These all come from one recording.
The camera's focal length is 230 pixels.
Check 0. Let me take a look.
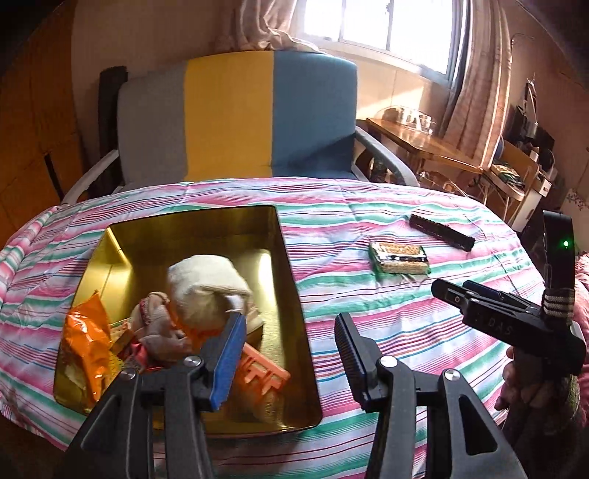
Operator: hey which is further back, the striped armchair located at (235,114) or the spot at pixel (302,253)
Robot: the striped armchair located at (235,114)
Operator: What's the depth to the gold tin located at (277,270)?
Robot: around 0.299 meters
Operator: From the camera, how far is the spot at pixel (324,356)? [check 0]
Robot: around 0.224 meters
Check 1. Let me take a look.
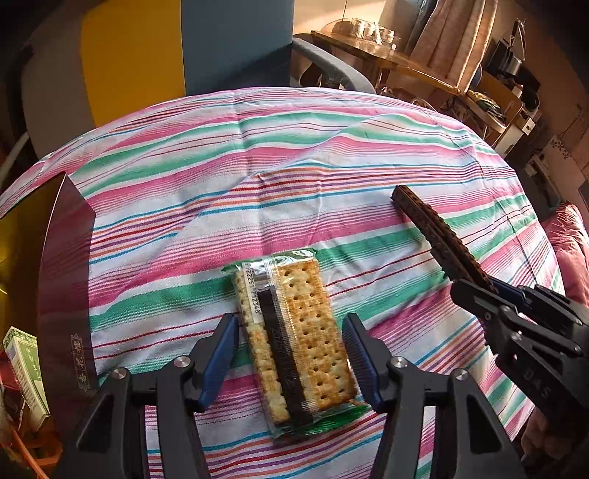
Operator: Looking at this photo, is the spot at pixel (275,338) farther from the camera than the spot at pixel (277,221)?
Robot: nope
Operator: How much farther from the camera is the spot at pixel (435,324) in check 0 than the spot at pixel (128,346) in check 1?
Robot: 0.143 meters
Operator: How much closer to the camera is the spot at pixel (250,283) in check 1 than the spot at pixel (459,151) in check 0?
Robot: 0.841 meters
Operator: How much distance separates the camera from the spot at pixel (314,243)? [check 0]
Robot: around 0.348 meters
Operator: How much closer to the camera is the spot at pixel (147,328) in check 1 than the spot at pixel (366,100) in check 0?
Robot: 0.930 meters
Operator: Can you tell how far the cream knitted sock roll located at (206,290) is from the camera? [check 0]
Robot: around 0.151 meters
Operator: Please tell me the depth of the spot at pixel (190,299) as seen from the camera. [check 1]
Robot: around 0.127 meters
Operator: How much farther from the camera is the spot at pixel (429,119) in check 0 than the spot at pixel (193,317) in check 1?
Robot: 0.907 meters
